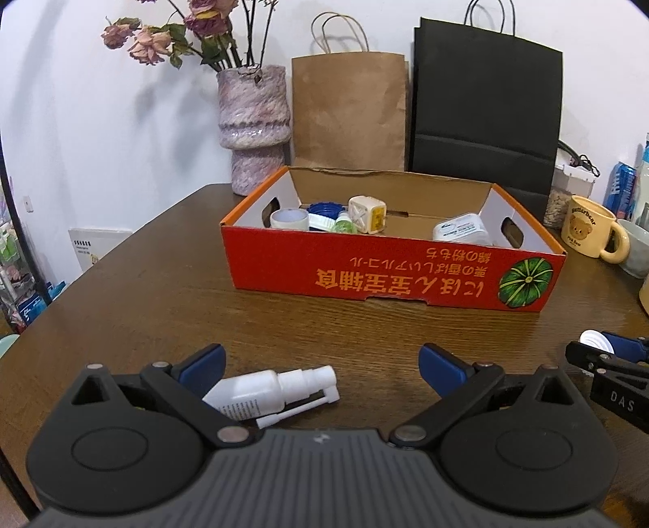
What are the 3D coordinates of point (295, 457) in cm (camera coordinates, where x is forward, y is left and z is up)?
(5.2, 0.5, -3.7)

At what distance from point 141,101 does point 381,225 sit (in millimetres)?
680

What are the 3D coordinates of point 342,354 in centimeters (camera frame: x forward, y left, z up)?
(22.9, -1.5, -6.5)

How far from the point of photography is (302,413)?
0.184 metres

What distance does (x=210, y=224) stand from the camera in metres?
0.445

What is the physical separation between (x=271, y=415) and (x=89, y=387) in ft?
0.406

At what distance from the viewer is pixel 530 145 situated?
377mm

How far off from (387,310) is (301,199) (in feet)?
0.883

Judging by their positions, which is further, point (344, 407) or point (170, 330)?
point (170, 330)

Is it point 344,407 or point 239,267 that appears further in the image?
point 239,267

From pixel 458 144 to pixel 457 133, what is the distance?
0.063 feet

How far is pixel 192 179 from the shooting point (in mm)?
677

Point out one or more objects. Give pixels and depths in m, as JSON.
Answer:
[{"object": "white dice-like block", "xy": [367, 208], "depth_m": 0.380}, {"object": "brown paper bag", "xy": [349, 110], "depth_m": 0.467}, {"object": "black paper bag", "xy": [485, 102], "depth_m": 0.369}, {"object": "white spray bottle", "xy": [268, 392], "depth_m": 0.172}, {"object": "red cardboard box", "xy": [390, 272], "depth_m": 0.260}, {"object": "tape roll", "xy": [289, 218], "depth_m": 0.353}]

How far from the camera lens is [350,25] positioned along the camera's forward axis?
0.429 metres

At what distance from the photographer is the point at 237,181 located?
538 millimetres

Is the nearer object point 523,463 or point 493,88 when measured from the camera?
point 523,463

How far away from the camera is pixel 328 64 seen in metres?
0.444

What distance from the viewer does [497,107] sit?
36.6 centimetres
